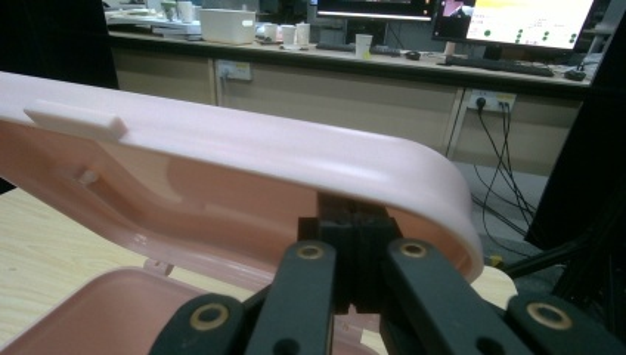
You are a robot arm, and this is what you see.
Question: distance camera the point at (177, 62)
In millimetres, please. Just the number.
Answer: 1624

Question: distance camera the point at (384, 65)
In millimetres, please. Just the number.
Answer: 1278

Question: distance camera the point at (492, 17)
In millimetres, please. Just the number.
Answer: 1403

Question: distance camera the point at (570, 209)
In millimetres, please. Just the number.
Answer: 1100

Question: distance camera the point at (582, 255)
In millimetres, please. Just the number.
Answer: 1045

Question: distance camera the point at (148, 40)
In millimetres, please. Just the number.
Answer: 1515

